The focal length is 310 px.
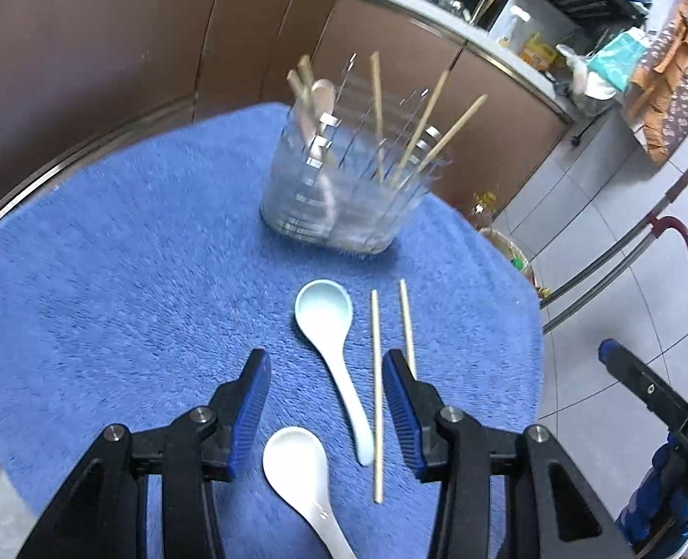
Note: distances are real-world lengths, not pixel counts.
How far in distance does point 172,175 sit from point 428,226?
0.338m

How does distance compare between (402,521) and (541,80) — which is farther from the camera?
(541,80)

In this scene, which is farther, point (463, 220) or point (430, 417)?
point (463, 220)

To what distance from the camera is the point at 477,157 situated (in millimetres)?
959

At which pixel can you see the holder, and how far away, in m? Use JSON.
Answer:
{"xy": [345, 186], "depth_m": 0.245}

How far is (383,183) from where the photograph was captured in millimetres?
244

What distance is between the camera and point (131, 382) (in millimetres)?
164

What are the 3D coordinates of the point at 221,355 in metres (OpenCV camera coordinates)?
(-0.090, 0.056, 0.207)

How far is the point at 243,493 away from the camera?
15.4 centimetres

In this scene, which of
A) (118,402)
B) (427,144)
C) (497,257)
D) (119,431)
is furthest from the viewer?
(497,257)

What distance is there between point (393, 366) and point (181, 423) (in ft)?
0.242

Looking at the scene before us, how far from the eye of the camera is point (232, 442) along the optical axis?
0.221 ft

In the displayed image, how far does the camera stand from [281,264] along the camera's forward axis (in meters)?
0.279

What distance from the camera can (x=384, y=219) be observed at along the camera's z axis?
0.926 feet

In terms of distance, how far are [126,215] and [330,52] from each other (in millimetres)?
983

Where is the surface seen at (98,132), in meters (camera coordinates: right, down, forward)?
(-0.379, -0.231, 0.316)

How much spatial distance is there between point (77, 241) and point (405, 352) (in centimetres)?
32.7

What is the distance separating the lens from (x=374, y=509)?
179mm
